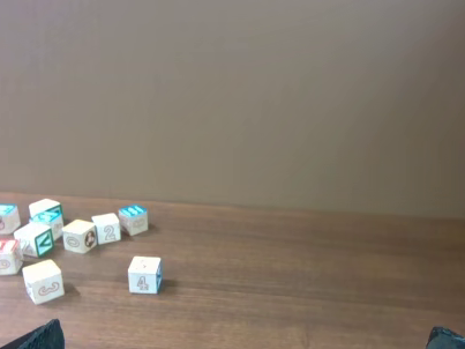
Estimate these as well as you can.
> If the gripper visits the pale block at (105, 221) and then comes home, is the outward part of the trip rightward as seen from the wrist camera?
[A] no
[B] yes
A
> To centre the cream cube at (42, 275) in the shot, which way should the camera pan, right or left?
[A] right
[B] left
B
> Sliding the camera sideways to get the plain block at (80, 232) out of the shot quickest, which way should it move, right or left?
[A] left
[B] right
B
